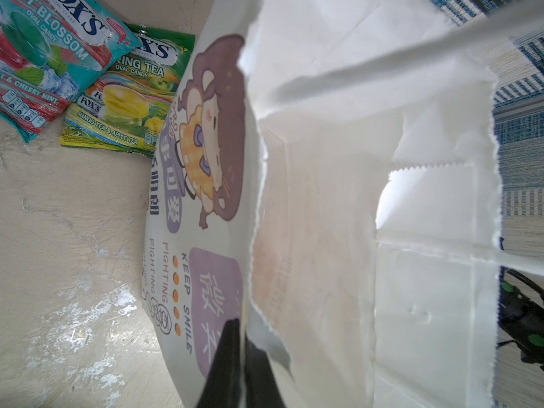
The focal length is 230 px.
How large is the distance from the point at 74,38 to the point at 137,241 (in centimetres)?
22.0

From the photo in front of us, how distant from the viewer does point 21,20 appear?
0.20 m

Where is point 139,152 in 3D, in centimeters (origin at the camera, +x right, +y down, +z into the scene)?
(-16.3, -5.9, 26.8)

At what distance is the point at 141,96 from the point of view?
264 millimetres

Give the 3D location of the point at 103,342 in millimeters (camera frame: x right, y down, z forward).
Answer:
(-200, 154, 256)

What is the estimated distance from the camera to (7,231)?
21.5 centimetres

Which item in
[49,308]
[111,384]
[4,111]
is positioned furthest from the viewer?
[111,384]

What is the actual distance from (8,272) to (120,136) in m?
0.18

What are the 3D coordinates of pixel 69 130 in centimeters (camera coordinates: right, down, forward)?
(-22.9, -7.8, 23.6)

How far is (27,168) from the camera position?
0.23 meters

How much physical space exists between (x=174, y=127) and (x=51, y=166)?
0.22 m

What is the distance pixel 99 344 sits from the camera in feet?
0.83

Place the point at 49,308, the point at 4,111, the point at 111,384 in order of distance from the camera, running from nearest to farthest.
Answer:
the point at 4,111 < the point at 49,308 < the point at 111,384

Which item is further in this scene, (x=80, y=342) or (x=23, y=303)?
(x=80, y=342)

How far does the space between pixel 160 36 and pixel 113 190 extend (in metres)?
0.20

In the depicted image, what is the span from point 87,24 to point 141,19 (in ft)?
0.30

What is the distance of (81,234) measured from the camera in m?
0.25

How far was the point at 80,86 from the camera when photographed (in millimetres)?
227

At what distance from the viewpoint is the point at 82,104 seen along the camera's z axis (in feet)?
0.78

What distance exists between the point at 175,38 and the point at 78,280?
0.31m

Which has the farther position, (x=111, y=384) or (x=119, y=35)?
(x=111, y=384)

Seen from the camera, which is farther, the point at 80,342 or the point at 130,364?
the point at 130,364

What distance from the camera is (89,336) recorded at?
0.816 feet
